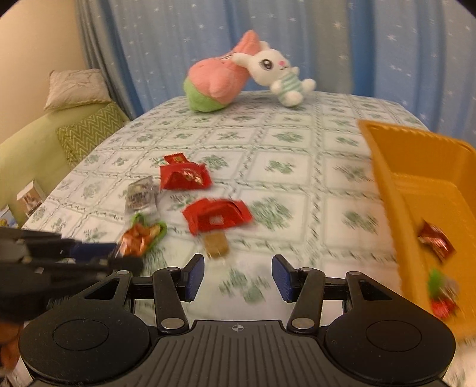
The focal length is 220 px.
The distance from the beige pillow seen at (71, 87) to the pink-and-green plush seen at (214, 82) is 44 in.
Side to side, the width of the red-wrapped sweet seen at (205, 214) is about 1 in.
The direct distance between the red-wrapped sweet seen at (205, 214) and the white rabbit plush seen at (268, 67) works out to 15 in.
The estimated depth of the orange tray from the camera is 9 in.
